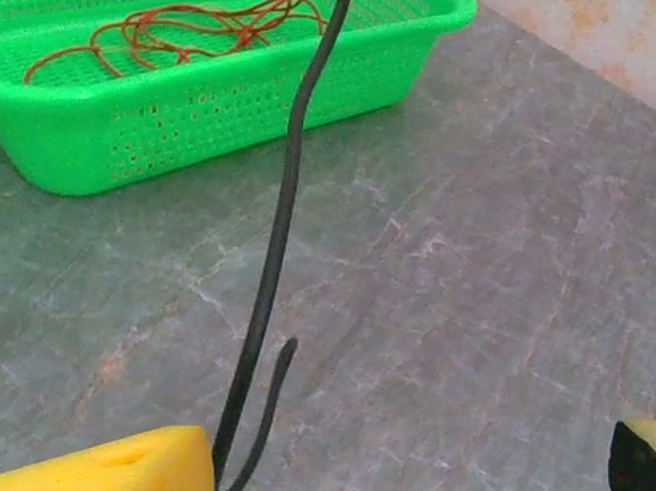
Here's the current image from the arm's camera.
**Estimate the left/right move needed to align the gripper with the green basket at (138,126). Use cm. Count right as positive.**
-15.1

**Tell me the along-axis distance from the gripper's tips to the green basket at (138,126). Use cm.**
26.5

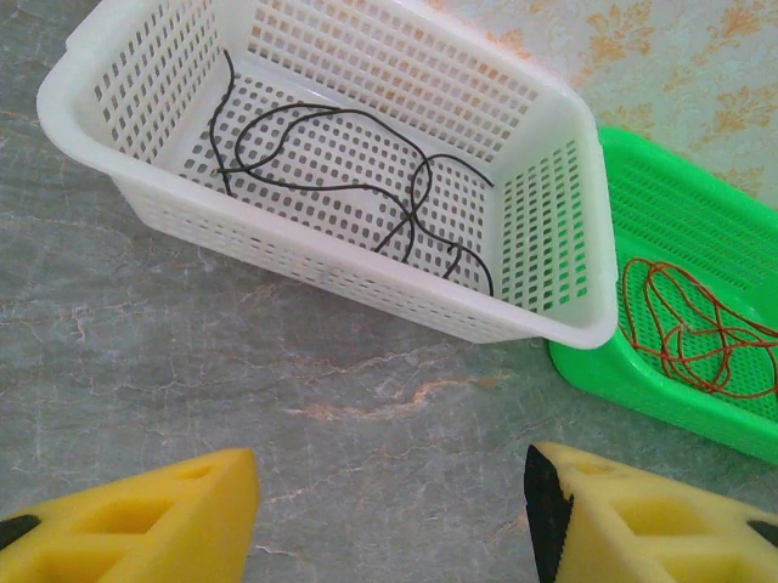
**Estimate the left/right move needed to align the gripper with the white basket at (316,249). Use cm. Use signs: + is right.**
-3.8

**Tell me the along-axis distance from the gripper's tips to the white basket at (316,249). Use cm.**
16.1

